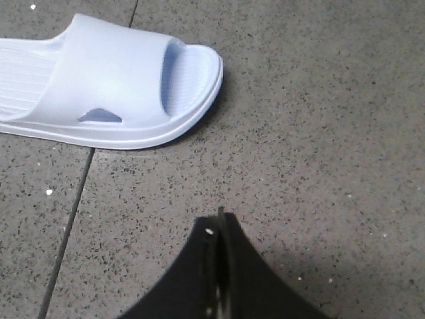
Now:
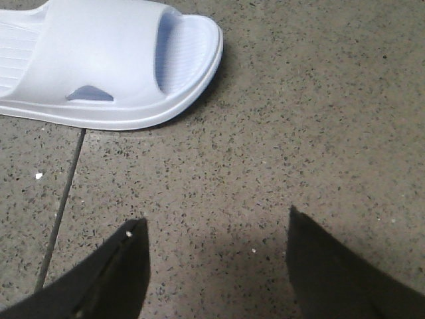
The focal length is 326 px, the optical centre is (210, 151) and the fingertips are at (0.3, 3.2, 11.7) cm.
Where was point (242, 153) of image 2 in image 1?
[241, 171]
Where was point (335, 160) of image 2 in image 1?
[329, 178]
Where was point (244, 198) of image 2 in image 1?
[243, 213]
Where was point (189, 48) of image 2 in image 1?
[192, 74]
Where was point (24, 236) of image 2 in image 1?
[35, 248]
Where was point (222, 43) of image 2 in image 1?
[222, 70]
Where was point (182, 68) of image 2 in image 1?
[185, 92]
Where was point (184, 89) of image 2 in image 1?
[187, 111]
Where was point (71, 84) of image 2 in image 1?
[83, 106]
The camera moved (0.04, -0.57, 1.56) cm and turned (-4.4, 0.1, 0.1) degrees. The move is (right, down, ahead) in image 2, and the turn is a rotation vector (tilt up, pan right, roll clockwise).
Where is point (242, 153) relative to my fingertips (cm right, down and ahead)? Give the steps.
Match in image 1: (241, 171)
Lens distortion: small
Without the rotation = (241, 171) rotated by (4.4, -0.1, -0.1) degrees = (240, 146)
Disparity in y = 146 − 153 = -7 px, too small to triangulate
Estimated depth ≈ 23.9 cm
Right of the camera = (x − centre x) × depth / focal length = (242 − 210) × 23.9 / 326 = 2.3 cm
Down from the camera = (y − centre y) × depth / focal length = (153 − 151) × 23.9 / 326 = 0.1 cm
From the fingertips = (right, down, depth) − fingertips = (2.3, 0.1, 23.9) − (0.3, 3.2, 11.7) = (2.0, -3.1, 12.2) cm
Between the fingers? no
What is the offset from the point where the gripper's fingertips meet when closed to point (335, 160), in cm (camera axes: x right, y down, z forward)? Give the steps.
Match in image 1: (329, 178)
Lens distortion: small
Without the rotation = (329, 178) rotated by (4.4, -0.1, -0.1) degrees = (328, 153)
Disparity in x = 328 − 335 = -7 px, too small to triangulate
Estimated depth ≈ 23.6 cm
Right of the camera = (x − centre x) × depth / focal length = (335 − 210) × 23.6 / 326 = 9.0 cm
Down from the camera = (y − centre y) × depth / focal length = (160 − 151) × 23.6 / 326 = 0.7 cm
From the fingertips = (right, down, depth) − fingertips = (9.0, 0.7, 23.6) − (0.3, 3.2, 11.7) = (8.7, -2.5, 11.9) cm
Between the fingers? no
